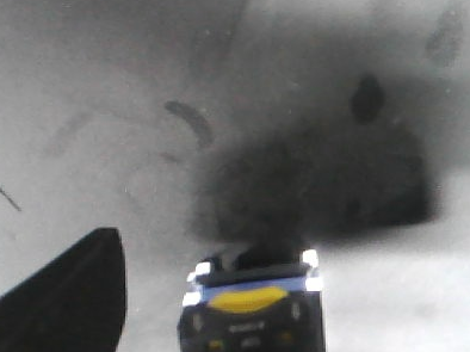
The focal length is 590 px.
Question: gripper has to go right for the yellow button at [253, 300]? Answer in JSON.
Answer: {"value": false}

